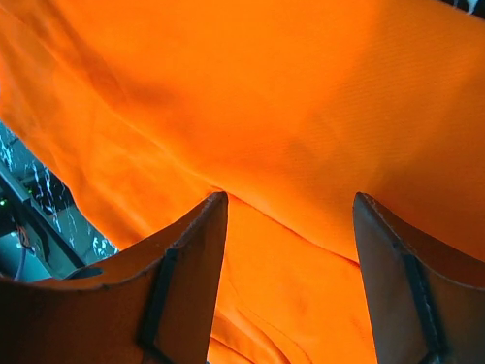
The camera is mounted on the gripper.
> From the wrist camera, does the orange cloth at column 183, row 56 show up left or right of the gripper?
Left.
> Report the distance the orange cloth lies ahead of the fingertips along the gripper's heading. Say it as you would aloud.
Ten centimetres.
